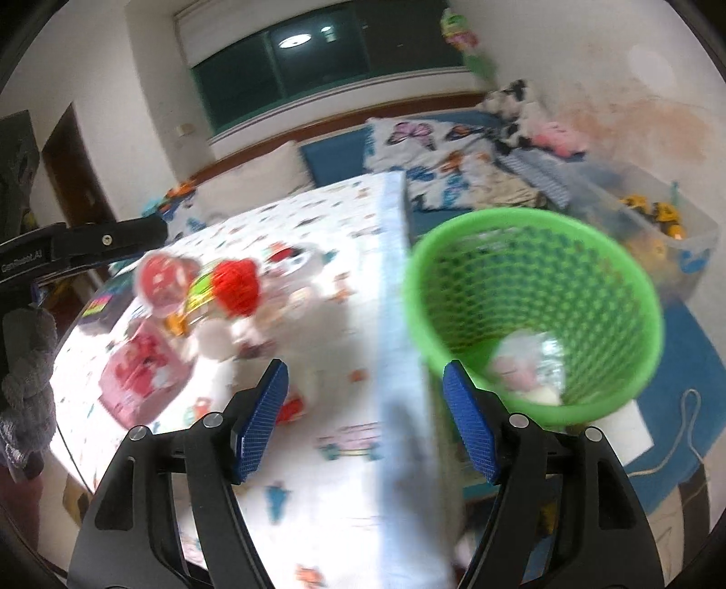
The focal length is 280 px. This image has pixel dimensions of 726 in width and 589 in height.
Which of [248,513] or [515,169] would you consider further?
[515,169]

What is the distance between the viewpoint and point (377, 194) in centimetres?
49.7

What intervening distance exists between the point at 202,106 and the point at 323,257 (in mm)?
2372

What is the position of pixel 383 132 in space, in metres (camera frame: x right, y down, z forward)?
(0.080, -0.711, 1.095)

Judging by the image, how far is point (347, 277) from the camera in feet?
1.026

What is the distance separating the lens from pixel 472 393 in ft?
0.293

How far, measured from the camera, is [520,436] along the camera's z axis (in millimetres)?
64

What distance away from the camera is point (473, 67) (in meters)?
1.316

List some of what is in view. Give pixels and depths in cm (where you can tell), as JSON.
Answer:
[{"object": "clear plastic bin", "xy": [694, 247]}, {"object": "pink box", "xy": [143, 378], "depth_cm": 19.4}, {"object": "green mesh basket", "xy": [635, 290]}]

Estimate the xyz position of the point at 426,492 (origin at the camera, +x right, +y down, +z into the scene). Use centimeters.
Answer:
(3.5, 11.6, 12.9)

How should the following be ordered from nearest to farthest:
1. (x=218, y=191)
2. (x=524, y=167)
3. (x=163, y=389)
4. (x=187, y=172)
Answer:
(x=163, y=389)
(x=524, y=167)
(x=218, y=191)
(x=187, y=172)

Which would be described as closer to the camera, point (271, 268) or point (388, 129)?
point (271, 268)

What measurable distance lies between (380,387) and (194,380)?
0.654 feet

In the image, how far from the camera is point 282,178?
117.9 cm

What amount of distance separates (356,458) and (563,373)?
33.8 cm

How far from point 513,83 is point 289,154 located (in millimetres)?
1080

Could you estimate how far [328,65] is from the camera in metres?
1.544

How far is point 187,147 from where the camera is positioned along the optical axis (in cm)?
150.4
